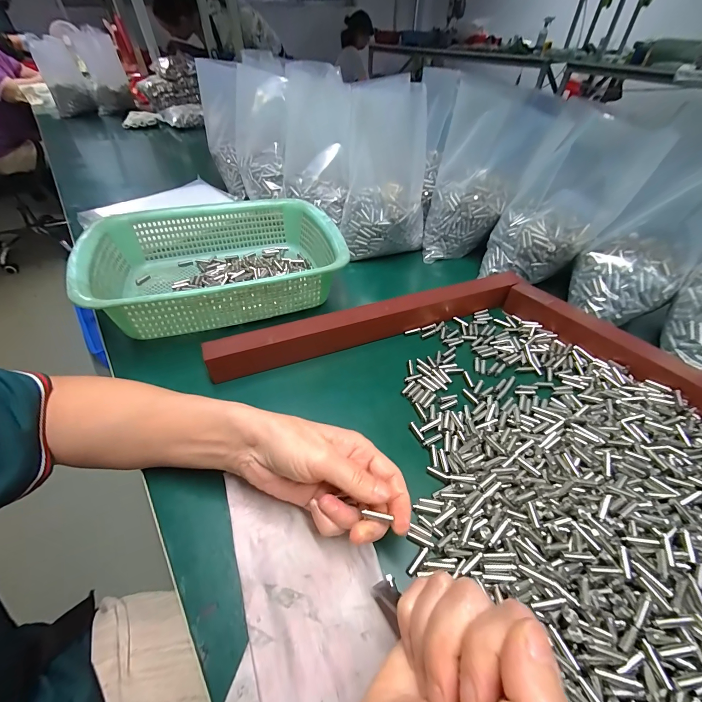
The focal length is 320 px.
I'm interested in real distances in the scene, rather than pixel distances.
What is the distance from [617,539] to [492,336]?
22.6 centimetres

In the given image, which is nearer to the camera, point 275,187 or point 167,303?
point 167,303

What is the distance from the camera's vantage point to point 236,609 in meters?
0.209

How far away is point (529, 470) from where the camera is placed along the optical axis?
10.42 inches

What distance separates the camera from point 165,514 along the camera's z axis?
0.249 metres

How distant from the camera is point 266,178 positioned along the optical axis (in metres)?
0.602

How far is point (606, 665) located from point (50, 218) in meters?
2.785

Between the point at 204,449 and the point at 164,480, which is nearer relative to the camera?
the point at 204,449

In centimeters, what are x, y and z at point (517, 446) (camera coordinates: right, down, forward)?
(14.7, 8.4, 28.7)

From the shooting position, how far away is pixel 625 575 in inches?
8.25

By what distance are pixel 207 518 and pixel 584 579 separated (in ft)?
0.868

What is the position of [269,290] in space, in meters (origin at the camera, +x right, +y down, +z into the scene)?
(-0.094, -0.069, 0.370)

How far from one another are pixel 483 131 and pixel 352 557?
515 millimetres

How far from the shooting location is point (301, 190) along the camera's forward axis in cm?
52.6

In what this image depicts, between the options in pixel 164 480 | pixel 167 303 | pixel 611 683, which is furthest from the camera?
pixel 167 303

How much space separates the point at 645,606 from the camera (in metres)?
0.198

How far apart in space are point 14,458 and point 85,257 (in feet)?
0.758

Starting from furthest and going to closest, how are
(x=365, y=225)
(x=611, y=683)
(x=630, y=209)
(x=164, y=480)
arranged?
(x=365, y=225), (x=630, y=209), (x=164, y=480), (x=611, y=683)

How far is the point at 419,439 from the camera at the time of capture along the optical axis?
29.7cm

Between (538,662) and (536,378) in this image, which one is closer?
(538,662)

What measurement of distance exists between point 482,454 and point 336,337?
0.613 feet

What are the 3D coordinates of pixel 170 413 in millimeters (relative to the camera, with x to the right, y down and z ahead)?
(-140, 48, 251)

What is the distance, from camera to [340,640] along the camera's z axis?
0.195m
